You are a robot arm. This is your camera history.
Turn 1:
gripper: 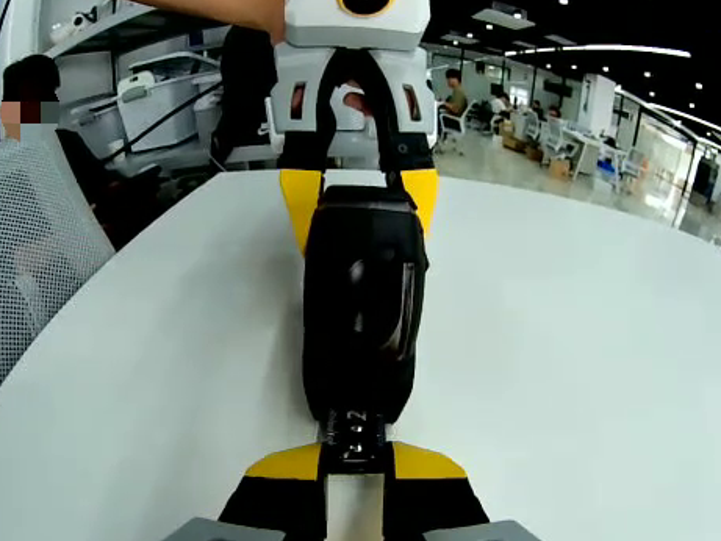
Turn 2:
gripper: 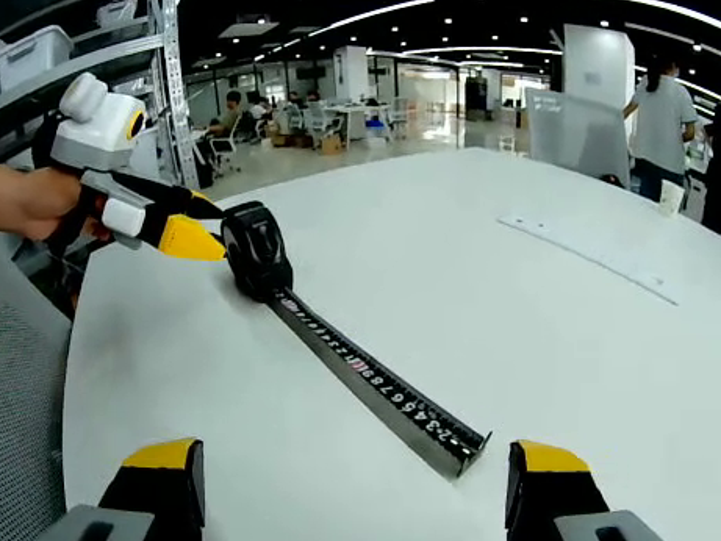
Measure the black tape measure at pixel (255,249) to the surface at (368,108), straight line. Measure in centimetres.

Just about 498.4 cm.

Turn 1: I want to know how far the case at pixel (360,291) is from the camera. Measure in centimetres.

Maybe 11.6 cm.

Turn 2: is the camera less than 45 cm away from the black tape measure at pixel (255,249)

Yes.

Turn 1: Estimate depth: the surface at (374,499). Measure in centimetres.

10.8 cm or so.

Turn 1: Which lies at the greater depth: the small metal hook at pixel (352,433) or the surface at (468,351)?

The farther one is the surface at (468,351).

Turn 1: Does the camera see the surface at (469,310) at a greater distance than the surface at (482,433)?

Yes.

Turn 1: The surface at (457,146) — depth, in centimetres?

Close to 432.9 cm.

